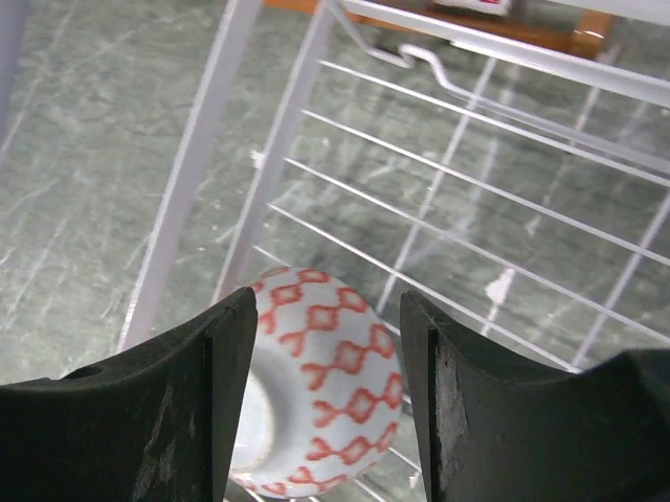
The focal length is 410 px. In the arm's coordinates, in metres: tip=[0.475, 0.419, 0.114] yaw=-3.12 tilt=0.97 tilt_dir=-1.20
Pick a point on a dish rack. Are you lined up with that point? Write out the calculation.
Dish rack: pixel (645, 167)
Where the gripper would land, going straight down: (415, 277)
Error right in the picture ≈ 0.111 m
Error up in the picture ≈ 0.056 m
Picture right, in the arm's axes = (cos(yaw), sin(yaw)) = (cos(-3.12), sin(-3.12)) = (-1.000, -0.022)
Picture up, in the arm's axes = (-sin(yaw), cos(yaw)) = (0.022, -1.000)
Move = error right * picture right + error up * picture up = 0.111 * (-1.000, -0.022) + 0.056 * (0.022, -1.000) = (-0.110, -0.058) m
Target = tip + move = (0.475, 0.419) + (-0.110, -0.058) = (0.365, 0.361) m
Distance to move = sqrt((-0.110)^2 + (-0.058)^2) = 0.124 m
Lined up (within 0.02 m)? 0.124 >= 0.02, so no
